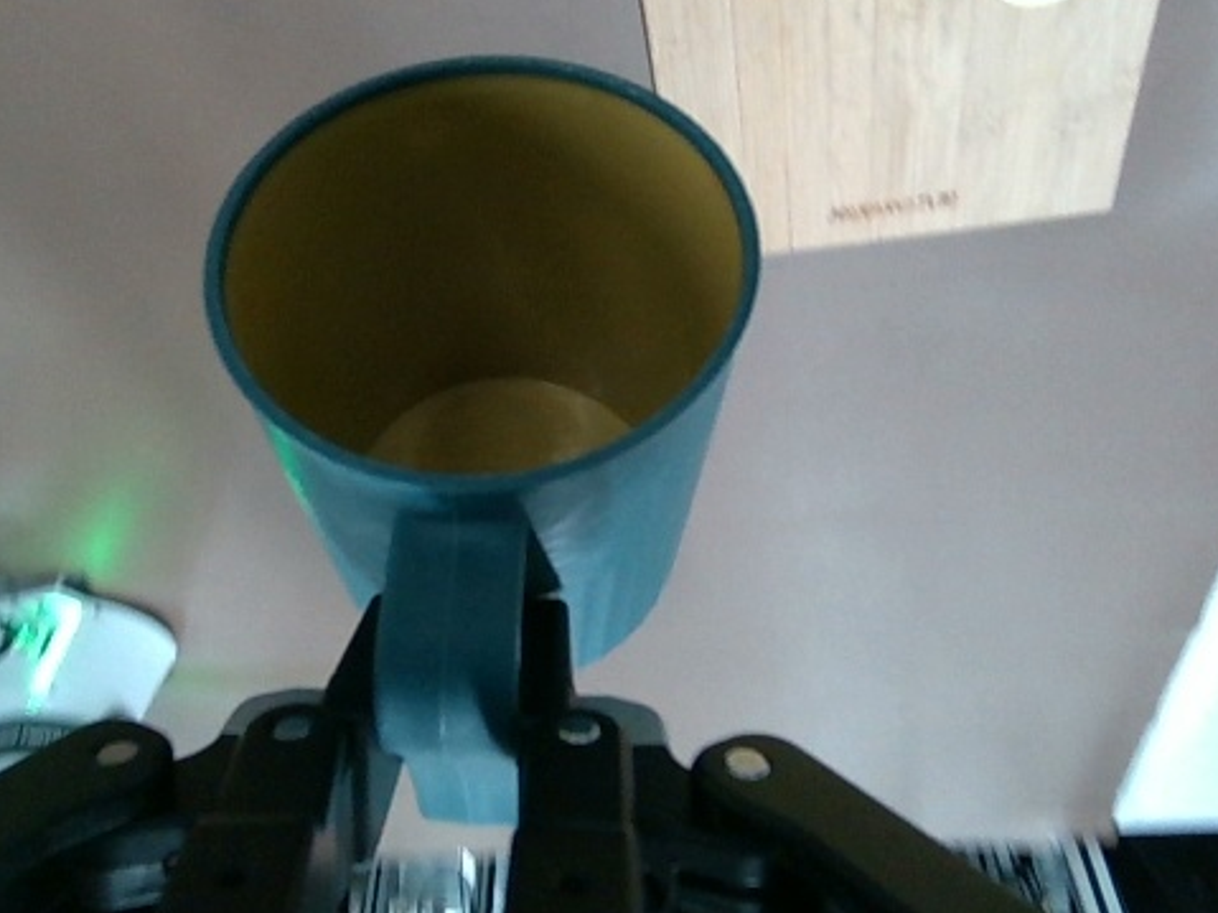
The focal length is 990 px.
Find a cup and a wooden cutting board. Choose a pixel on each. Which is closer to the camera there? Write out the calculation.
Cup: at (481, 281), depth ≈ 21.5 cm
Wooden cutting board: at (888, 102), depth ≈ 50.6 cm
Compare the depths: 21.5 < 50.6
Closer to the camera: cup
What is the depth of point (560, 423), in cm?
23.6
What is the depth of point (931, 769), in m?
1.102
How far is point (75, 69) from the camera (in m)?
0.531
